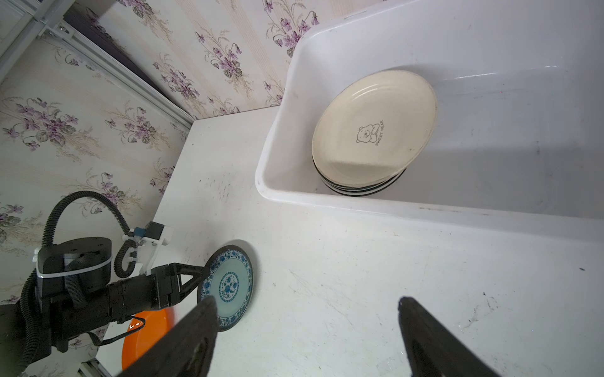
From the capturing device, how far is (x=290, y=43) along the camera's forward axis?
471 millimetres

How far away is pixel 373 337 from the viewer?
302 mm

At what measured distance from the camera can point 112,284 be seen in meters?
0.33

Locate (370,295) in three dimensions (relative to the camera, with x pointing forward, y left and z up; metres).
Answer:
(0.322, -0.100, -0.156)

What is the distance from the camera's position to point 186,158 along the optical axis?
0.71m

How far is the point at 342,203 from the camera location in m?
0.24

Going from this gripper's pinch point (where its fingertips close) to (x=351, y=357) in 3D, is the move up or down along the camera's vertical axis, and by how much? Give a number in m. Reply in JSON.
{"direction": "down", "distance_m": 0.181}

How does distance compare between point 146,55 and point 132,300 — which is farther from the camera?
point 146,55

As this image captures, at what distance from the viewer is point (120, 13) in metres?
0.53

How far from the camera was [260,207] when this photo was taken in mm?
484

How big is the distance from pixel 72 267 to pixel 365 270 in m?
0.41

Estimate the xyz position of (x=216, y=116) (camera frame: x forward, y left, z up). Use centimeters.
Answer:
(74.9, 31.5, 23.5)

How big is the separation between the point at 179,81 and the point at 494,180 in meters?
0.83

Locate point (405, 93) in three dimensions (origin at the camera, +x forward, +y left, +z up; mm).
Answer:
(329, -156, 136)

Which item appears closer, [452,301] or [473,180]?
[452,301]

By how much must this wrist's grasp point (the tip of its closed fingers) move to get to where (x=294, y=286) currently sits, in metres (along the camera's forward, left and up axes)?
(0.288, 0.019, -0.118)

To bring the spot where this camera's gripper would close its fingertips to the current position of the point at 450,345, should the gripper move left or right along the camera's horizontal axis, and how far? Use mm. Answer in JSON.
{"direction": "right", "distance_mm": 43}

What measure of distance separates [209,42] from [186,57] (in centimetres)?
11.0

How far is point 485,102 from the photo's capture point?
0.35 meters

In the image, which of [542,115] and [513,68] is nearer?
[542,115]

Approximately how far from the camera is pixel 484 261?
27.8 centimetres

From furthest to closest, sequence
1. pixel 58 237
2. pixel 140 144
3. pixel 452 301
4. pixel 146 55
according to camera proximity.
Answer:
pixel 140 144 > pixel 146 55 > pixel 58 237 > pixel 452 301

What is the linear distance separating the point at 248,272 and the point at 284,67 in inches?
17.88

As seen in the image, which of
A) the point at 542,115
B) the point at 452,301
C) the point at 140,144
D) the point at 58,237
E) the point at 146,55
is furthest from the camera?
the point at 140,144

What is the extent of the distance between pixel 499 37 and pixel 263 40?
43.2 cm

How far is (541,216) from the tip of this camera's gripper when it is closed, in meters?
0.20

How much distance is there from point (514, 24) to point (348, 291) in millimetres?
431
